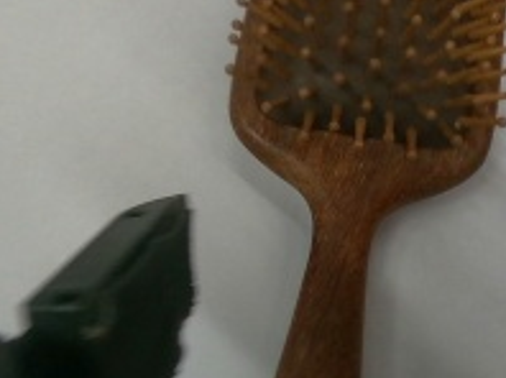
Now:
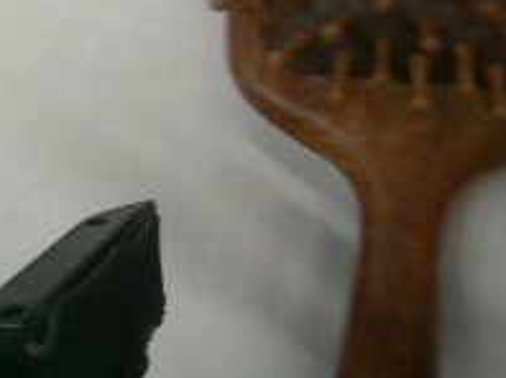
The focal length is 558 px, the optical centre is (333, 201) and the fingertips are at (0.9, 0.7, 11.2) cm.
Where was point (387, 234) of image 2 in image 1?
[332, 237]
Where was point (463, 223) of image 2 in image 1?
[387, 243]
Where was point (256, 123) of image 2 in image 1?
[243, 158]
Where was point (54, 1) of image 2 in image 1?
[103, 61]
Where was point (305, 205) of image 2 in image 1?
[270, 226]
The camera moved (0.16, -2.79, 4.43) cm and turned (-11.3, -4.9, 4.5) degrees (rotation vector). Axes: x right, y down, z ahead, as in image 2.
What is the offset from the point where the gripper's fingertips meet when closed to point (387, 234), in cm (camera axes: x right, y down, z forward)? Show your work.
In image 1: (332, 237)
Lens distortion: small
Without the rotation = (332, 237) rotated by (11.3, 4.9, -4.5) degrees = (379, 125)
Parallax in y = 125 − 234 = -109 px
Pixels from centre = 125 − 201 = -76 px
Depth = (focal length × move down − pixels from centre × move ahead) / parallax = (558 × (-2.79) − (-76) × 4.43) / (-109) = (-1556.82 − (-336.68)) / (-109) = -1220.14 / (-109) = 11.2 cm
Right of the camera = (x − centre x) × depth / focal length = (387 − 333) × 11.2 / 558 = 1.1 cm
Down from the camera = (y − centre y) × depth / focal length = (234 − 201) × 11.2 / 558 = 0.7 cm
From the fingertips = (right, down, depth) − fingertips = (1.1, 0.7, 11.2) − (0.9, 0.7, 11.2) = (0.2, 0.0, 0.0) cm
Would the fingertips close on that exact spot? yes
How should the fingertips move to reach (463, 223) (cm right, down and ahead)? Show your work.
In image 1: (387, 243)
Lens distortion: small
Without the rotation = (387, 243) rotated by (11.3, 4.9, -4.5) degrees = (435, 126)
Parallax in y = 126 − 223 = -97 px
Pixels from centre = 126 − 201 = -75 px
Depth = (focal length × move down − pixels from centre × move ahead) / parallax = (558 × (-2.79) − (-75) × 4.43) / (-97) = (-1556.82 − (-332.25)) / (-97) = -1224.57 / (-97) = 12.6 cm
Right of the camera = (x − centre x) × depth / focal length = (463 − 333) × 12.6 / 558 = 2.9 cm
Down from the camera = (y − centre y) × depth / focal length = (223 − 201) × 12.6 / 558 = 0.5 cm
From the fingertips = (right, down, depth) − fingertips = (2.9, 0.5, 12.6) − (0.9, 0.7, 11.2) = (2.0, -0.2, 1.4) cm
Would the fingertips close on that exact spot? maybe
